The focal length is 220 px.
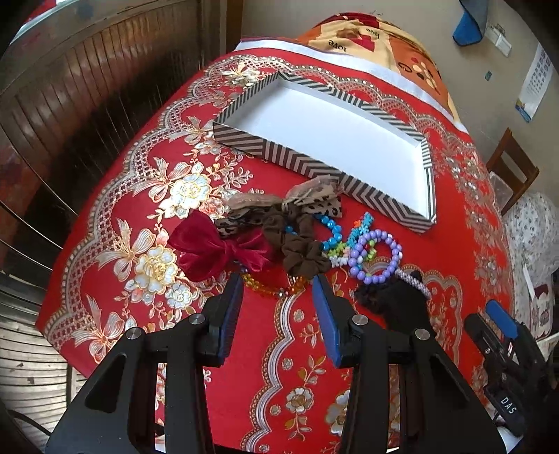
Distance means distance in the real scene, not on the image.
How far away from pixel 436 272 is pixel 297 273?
0.701 ft

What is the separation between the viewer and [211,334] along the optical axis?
73mm

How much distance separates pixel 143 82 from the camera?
0.351 m

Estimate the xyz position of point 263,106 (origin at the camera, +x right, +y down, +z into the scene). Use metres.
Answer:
(-0.022, -0.215, 0.335)

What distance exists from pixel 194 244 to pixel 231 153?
14.8 centimetres

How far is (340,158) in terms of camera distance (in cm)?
29.9

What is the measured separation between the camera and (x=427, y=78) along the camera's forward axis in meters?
0.415

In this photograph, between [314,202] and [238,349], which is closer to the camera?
[238,349]

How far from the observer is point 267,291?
0.666 feet

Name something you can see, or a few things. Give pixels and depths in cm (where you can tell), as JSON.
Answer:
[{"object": "striped white-lined tray", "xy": [307, 167], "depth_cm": 25.5}, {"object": "amber bead bracelet", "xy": [267, 290]}]

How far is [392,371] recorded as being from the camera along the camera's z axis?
0.578ft

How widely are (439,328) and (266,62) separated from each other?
1.962 feet

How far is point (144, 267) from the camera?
19.8cm

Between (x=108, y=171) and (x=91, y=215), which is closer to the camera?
(x=91, y=215)

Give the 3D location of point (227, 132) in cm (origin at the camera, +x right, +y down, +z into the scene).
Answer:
(-6.4, -12.6, 25.7)

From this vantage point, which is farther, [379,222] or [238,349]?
[379,222]

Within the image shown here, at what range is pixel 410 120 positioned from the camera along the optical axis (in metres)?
0.396

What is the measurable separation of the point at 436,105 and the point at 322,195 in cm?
52.2
